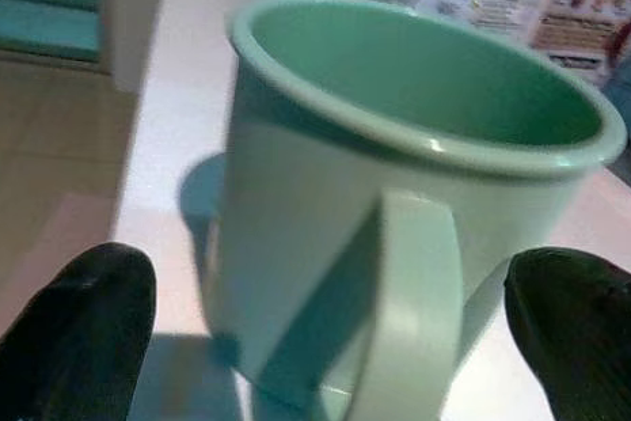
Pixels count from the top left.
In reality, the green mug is 65 mm wide.
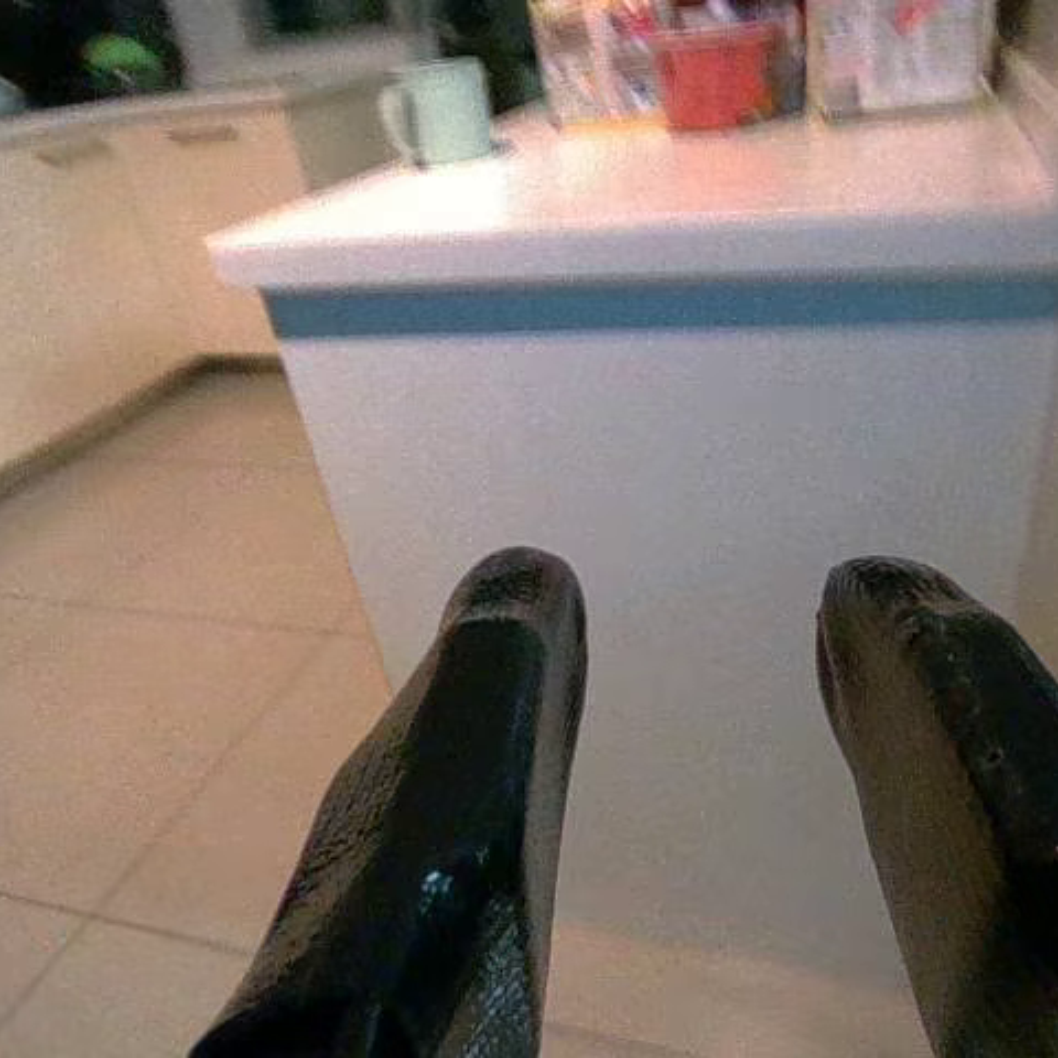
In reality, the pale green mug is 88 mm wide.
